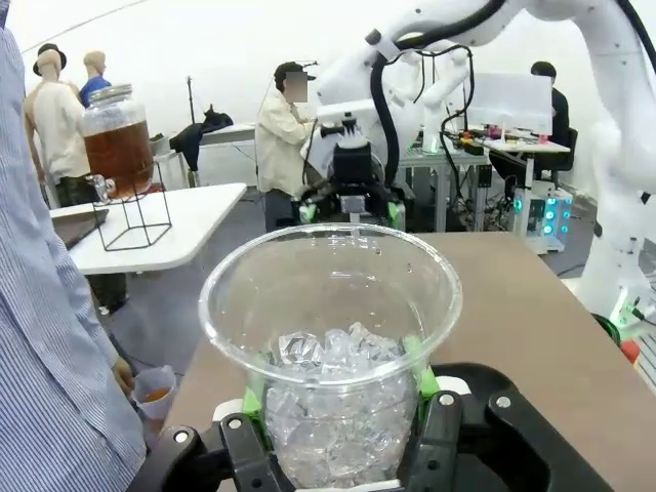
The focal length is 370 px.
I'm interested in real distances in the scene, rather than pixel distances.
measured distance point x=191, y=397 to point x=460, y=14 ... 0.630 m.
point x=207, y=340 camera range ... 0.489 m.
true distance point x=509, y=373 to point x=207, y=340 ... 0.404 m.
